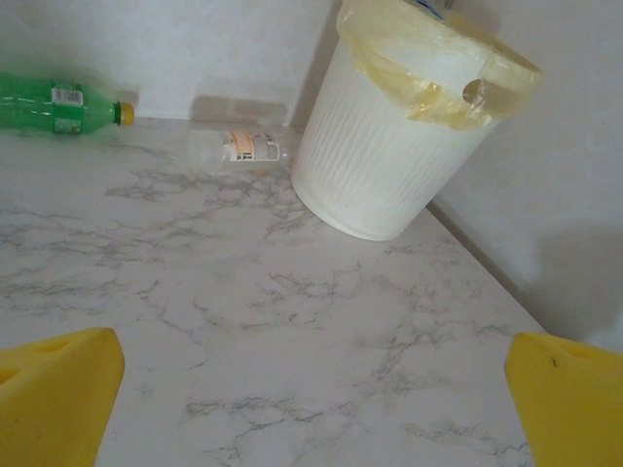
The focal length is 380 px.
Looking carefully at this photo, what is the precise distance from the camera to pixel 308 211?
581 mm

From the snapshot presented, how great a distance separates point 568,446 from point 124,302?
36.3cm

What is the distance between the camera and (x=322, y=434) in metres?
0.344

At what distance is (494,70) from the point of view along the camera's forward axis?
39.8 cm

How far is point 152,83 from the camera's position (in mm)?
553

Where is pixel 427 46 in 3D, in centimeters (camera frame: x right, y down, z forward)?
(12.1, -19.1, 38.8)

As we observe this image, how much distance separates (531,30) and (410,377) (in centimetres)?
59.7

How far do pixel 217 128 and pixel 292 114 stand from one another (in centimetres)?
16.7

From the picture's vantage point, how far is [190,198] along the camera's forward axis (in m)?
0.495

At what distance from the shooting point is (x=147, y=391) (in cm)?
31.0

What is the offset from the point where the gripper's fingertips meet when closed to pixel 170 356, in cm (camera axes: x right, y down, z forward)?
(-12.5, 8.1, 24.3)

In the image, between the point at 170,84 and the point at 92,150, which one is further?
the point at 170,84

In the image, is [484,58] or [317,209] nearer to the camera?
[484,58]

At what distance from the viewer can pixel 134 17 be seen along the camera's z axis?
1.565 ft

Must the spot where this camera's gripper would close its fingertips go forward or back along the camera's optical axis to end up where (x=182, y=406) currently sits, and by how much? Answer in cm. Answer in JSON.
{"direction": "forward", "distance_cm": 21.8}

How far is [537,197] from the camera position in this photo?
2.148 feet

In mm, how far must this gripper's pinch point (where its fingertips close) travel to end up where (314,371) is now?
313

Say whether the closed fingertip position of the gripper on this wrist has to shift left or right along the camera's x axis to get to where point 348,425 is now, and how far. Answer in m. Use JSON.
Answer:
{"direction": "right", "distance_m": 0.035}

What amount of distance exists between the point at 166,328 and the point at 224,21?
17.09 inches

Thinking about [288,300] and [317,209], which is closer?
[288,300]

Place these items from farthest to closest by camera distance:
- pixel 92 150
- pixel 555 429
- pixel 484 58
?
pixel 92 150 → pixel 484 58 → pixel 555 429

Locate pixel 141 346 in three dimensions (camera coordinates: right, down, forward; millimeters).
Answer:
(-149, 101, 334)

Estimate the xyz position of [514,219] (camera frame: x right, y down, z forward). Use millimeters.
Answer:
(372, -23, 689)

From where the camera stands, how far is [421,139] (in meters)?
0.454

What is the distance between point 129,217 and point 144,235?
3.1 centimetres

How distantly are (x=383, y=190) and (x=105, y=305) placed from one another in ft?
1.166

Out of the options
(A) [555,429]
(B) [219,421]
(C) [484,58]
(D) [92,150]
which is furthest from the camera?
(D) [92,150]
